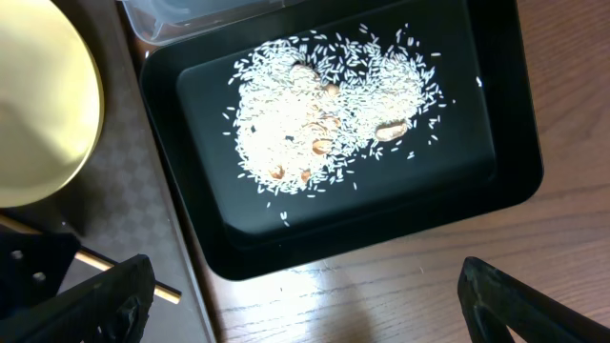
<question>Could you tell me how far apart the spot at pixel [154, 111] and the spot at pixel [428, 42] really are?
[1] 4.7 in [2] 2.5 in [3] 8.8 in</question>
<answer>[3]</answer>
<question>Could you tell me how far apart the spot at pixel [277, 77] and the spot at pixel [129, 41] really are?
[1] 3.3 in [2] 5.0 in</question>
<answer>[2]</answer>
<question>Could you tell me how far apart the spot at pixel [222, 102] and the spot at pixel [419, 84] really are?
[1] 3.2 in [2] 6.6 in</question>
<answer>[2]</answer>
